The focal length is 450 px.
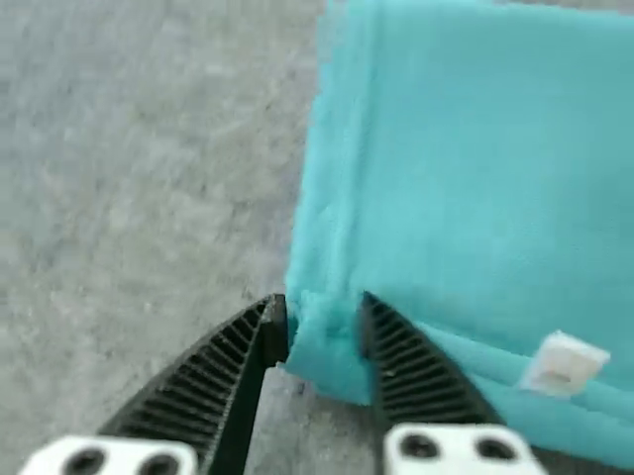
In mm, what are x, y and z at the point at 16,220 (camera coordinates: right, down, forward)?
(-103, -5, 161)

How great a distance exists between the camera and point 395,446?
7.3 cm

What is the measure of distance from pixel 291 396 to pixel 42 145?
0.412 feet

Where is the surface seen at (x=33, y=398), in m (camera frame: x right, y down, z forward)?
(-0.090, 0.054, 0.148)

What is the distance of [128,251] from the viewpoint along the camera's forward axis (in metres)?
0.156

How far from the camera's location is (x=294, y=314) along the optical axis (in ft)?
0.434

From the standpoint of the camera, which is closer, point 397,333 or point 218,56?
point 397,333

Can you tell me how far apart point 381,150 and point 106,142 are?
9.8 centimetres

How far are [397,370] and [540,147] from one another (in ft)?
0.288

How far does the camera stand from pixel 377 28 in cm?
15.1

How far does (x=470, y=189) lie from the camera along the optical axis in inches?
5.50

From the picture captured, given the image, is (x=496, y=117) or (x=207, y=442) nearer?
(x=207, y=442)

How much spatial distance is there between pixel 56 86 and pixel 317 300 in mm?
127

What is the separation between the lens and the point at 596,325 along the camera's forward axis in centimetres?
12.7

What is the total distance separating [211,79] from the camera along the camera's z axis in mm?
164

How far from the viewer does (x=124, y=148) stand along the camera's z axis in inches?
6.39

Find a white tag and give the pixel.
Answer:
(564, 361)
